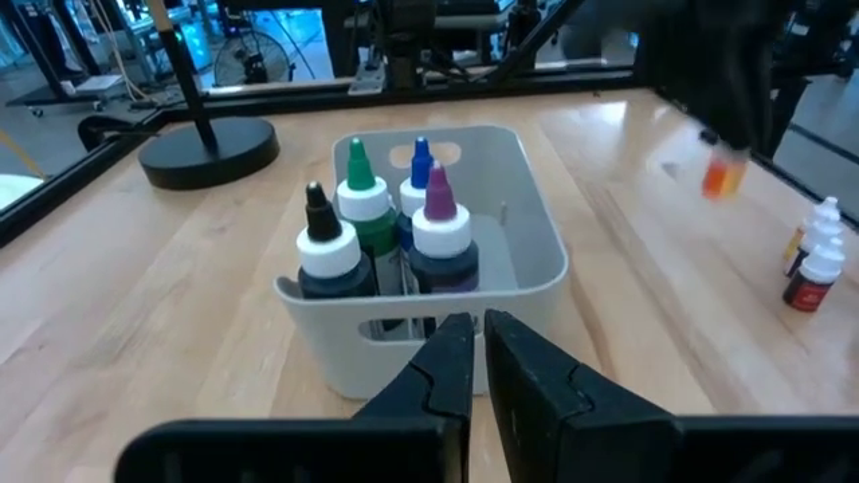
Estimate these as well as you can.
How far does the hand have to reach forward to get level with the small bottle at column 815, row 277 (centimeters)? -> 14.8 centimeters
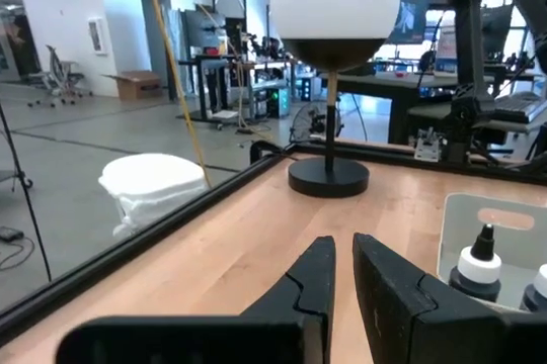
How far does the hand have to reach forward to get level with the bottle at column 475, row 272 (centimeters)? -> 10.2 centimeters
